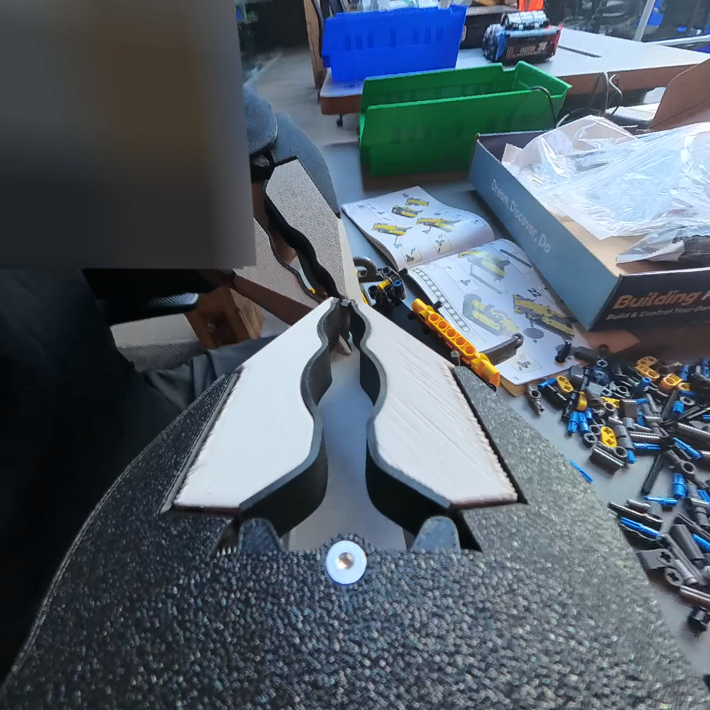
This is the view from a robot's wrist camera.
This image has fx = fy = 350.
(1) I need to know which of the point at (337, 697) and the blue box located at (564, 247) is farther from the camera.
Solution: the blue box located at (564, 247)
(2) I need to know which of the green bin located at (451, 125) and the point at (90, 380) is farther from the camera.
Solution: the green bin located at (451, 125)
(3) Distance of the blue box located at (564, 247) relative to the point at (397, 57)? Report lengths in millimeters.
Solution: 677 mm
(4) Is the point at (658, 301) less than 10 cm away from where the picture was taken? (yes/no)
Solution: no
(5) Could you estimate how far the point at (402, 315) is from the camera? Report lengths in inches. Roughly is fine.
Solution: 10 in
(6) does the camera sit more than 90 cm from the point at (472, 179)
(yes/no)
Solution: no
